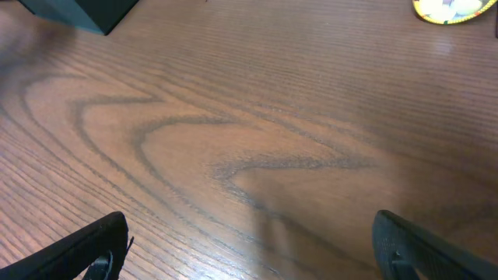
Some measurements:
Q1. Based on the wrist camera image, which vertical direction must the end effector shift to point directly at the yellow round snack tub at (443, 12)? Format: JSON
A1. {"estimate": "up"}

Q2. For alignment with the dark teal matte cardboard box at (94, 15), how should the TCP move across and up or down in its own frame (cm)? Format: JSON Positive means right and down.
A2. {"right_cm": -18.3, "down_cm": -8.2}

Q3. How far left or right should I steer the arm to line up with the yellow round snack tub (cm)? Format: JSON Positive means right.
A3. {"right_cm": 15.6}

Q4. how far away is the dark teal matte cardboard box from the camera in this shot
Give it in cm. Format: JSON
A4. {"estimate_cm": 29.8}

